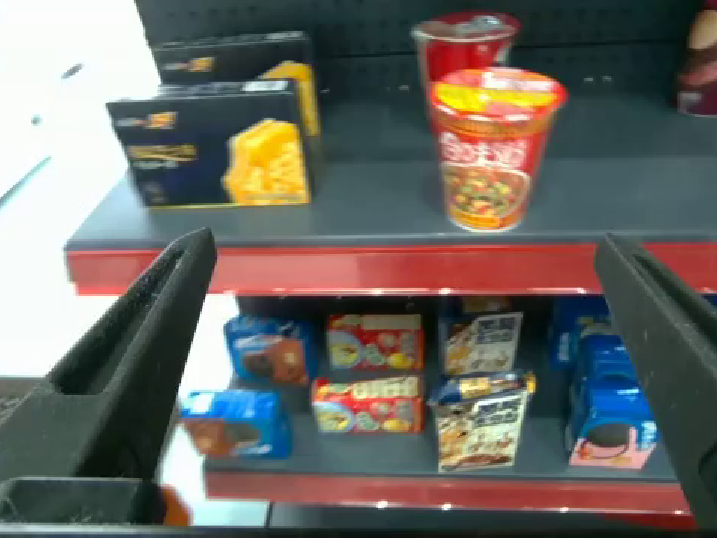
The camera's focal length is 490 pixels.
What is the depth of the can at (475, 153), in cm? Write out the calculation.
Actual size ≈ 12.4 cm
Edges: (452, 220), (507, 68)
Apparent size = √((507 - 452)² + (220 - 68)²) = 162 px
Depth = focal length · actual size / apparent size = 490 · 12.4 / 162 = 37.5 cm
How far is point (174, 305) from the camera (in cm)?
10.2
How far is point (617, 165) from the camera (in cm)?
48.3
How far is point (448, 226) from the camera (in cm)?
41.5
